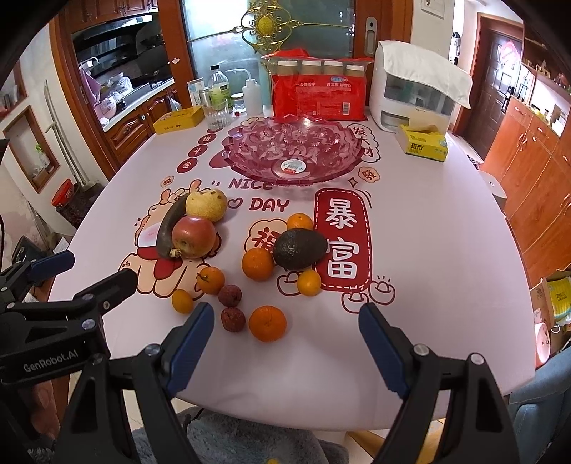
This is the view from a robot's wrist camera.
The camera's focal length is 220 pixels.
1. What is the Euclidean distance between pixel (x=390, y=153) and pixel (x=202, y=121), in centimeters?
Approx. 62.7 cm
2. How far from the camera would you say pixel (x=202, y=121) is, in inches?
Approx. 25.5 in
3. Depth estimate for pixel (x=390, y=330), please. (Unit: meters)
Approx. 0.089 m
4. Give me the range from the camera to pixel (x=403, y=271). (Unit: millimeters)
Approx. 306 mm
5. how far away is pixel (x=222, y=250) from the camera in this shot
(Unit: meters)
Approx. 0.341 m
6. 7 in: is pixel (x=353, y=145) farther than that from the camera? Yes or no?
Yes
